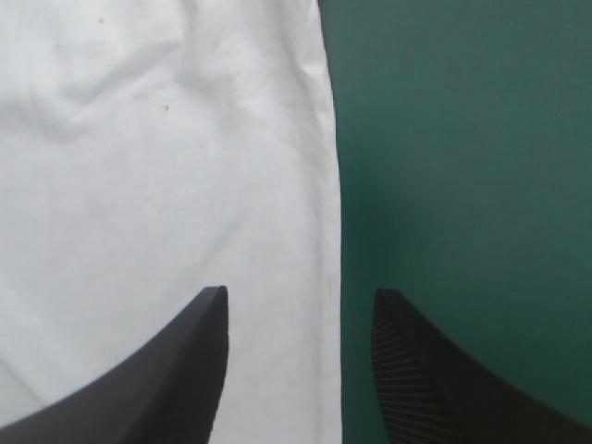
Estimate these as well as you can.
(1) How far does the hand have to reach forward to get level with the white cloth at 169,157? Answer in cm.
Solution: 12.6
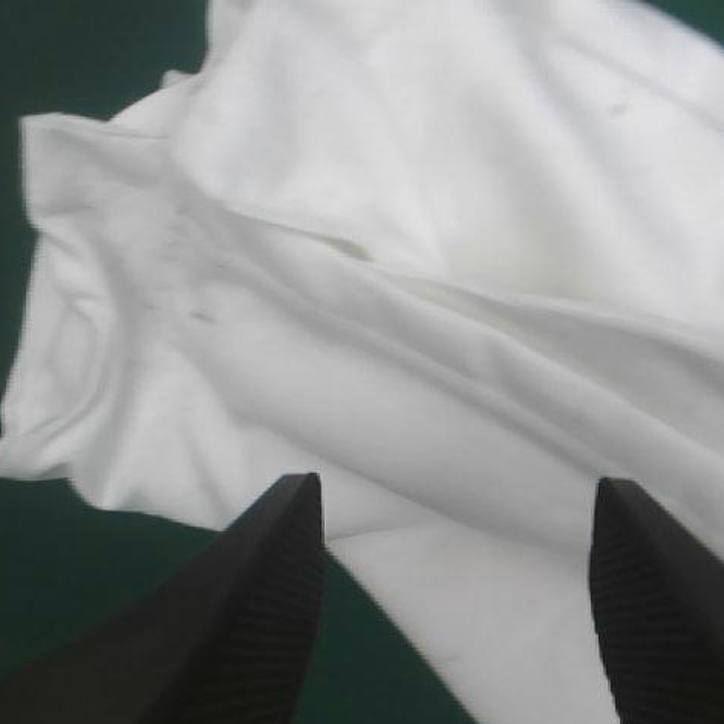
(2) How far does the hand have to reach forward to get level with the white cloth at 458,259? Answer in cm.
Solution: 10.9
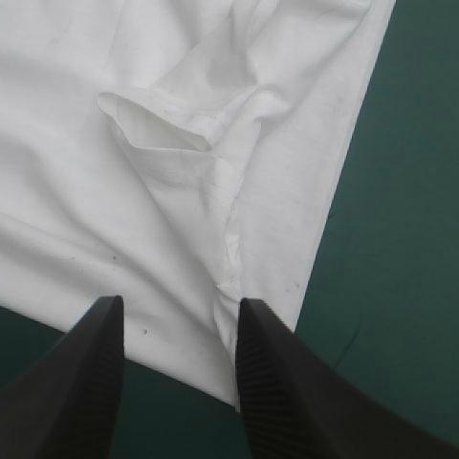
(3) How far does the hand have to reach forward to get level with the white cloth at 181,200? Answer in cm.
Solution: 16.9
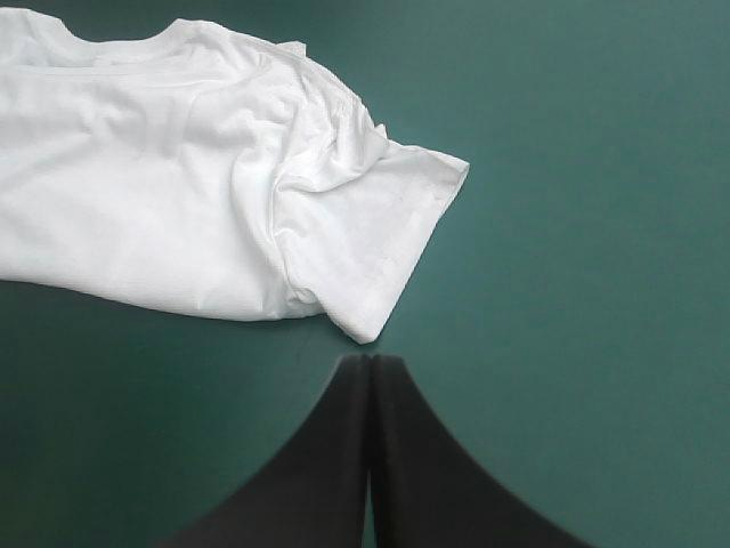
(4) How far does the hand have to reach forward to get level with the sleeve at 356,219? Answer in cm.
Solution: 34.1
